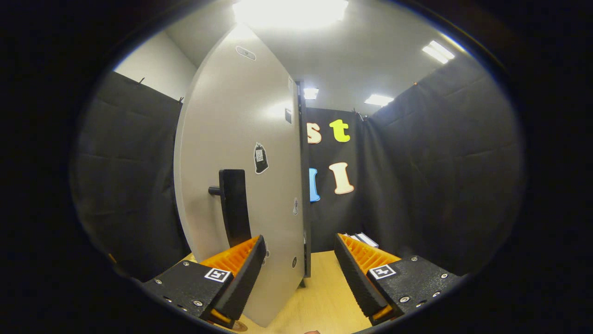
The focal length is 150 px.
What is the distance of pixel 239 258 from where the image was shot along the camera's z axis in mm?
88

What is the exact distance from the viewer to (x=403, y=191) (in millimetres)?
422

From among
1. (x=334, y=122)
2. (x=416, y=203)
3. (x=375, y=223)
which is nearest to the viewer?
(x=416, y=203)

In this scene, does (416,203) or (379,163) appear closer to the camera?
(416,203)

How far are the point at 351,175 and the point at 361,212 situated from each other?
20.0 cm

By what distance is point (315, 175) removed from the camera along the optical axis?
2.165ft

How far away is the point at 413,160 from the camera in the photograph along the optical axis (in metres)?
0.380

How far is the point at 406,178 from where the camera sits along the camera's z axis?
41.2 cm

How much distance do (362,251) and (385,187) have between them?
20.48 inches

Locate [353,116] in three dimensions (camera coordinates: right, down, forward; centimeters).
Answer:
(33.3, -36.6, 78.9)

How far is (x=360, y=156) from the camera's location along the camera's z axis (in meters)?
0.691

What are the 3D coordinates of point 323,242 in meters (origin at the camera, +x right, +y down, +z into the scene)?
(0.110, 0.349, 0.561)

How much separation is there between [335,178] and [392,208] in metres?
0.295

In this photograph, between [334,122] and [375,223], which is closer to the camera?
[375,223]

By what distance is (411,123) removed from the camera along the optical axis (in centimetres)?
37.2

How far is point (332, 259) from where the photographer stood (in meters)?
0.376

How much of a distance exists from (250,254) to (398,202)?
0.532m

